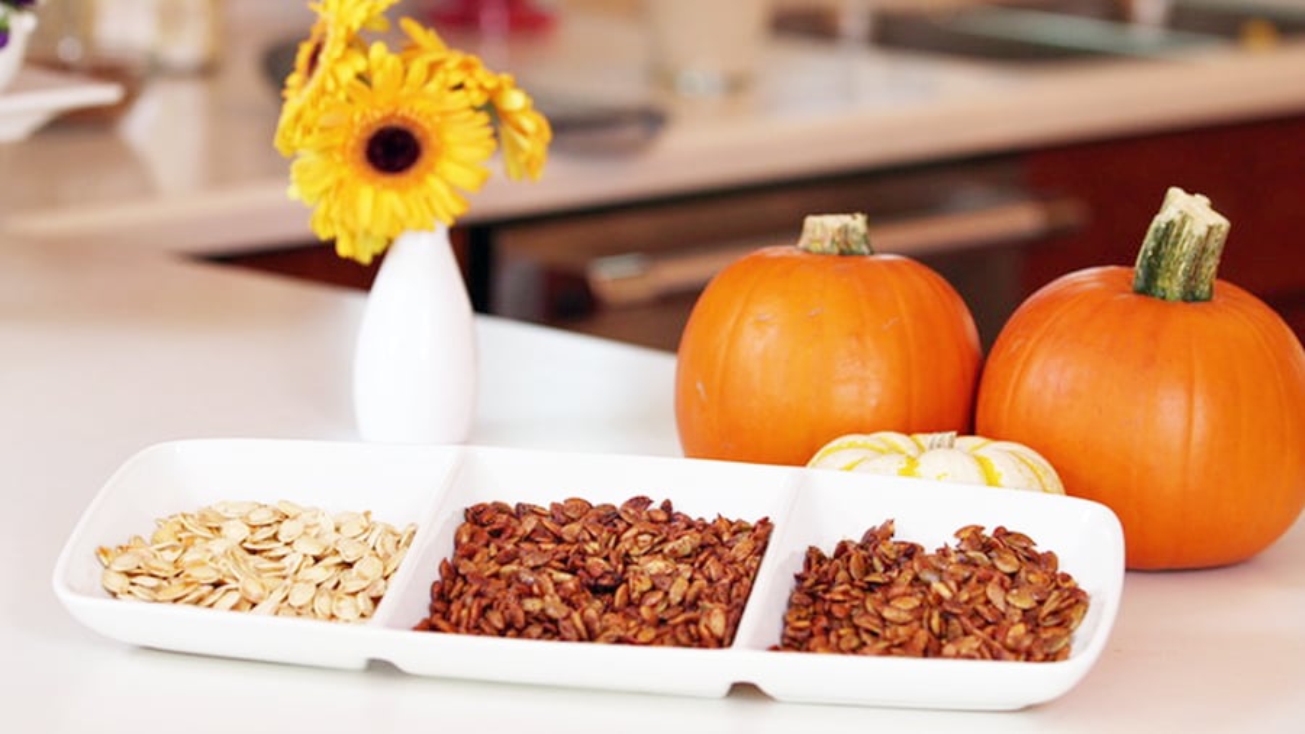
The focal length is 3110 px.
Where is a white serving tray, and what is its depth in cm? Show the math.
Position in the image: (583, 476)
Endpoints: (68, 541), (1120, 592)
Span in the image = √((1120 − 68)² + (592 − 541)²) = 1053 px
Real span ≈ 39.6 cm
Distance from the camera = focal length × real span ÷ span in the image = 3110 × 39.6 ÷ 1053 = 117.0 cm
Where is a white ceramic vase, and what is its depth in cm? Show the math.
Position in the image: (415, 345)
Endpoints: (412, 441), (424, 232)
Span in the image = √((424 − 412)² + (441 − 232)²) = 209 px
Real span ≈ 9.1 cm
Distance from the camera = focal length × real span ÷ span in the image = 3110 × 9.1 ÷ 209 = 135.4 cm
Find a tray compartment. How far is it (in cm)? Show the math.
Position in the image: (592, 488)
Endpoints: (386, 638), (792, 491)
Span in the image = √((792 − 386)² + (638 − 491)²) = 432 px
Real span ≈ 16.5 cm
Distance from the camera = focal length × real span ÷ span in the image = 3110 × 16.5 ÷ 432 = 118.8 cm
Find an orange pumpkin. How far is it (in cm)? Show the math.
Position in the image: (821, 348)
Endpoints: (676, 377), (972, 319)
Span in the image = √((972 − 676)² + (377 − 319)²) = 302 px
Real span ≈ 12.5 cm
Distance from the camera = focal length × real span ÷ span in the image = 3110 × 12.5 ÷ 302 = 128.7 cm
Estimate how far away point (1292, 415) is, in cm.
123.4
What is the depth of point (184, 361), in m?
1.511
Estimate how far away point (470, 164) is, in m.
1.304
